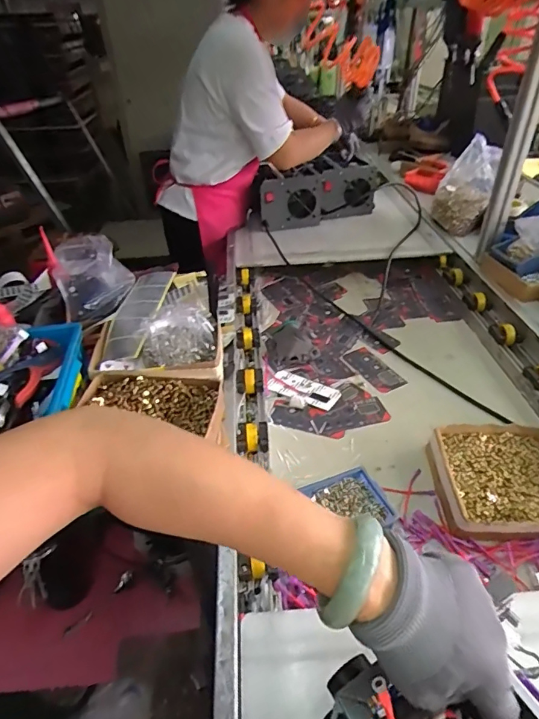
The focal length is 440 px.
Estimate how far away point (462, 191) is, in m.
1.24
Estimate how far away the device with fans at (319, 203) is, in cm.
140.3
